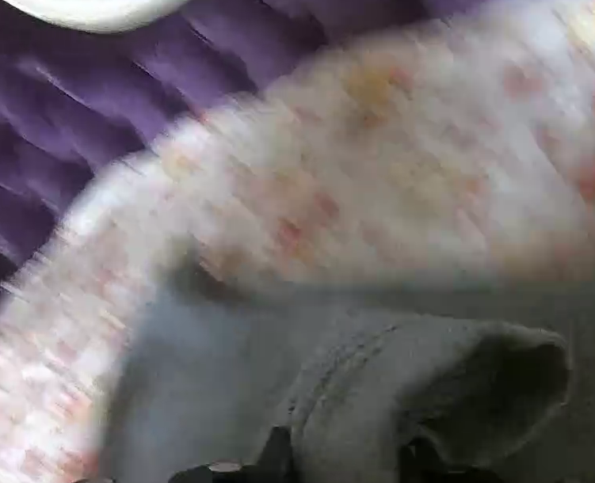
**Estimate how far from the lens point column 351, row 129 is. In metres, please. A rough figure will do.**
0.40

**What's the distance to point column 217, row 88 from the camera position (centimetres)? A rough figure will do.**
58

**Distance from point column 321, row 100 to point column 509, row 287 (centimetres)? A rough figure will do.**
26

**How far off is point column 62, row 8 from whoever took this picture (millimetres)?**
620

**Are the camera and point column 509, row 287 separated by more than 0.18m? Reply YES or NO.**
YES

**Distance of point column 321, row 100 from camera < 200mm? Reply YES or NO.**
NO

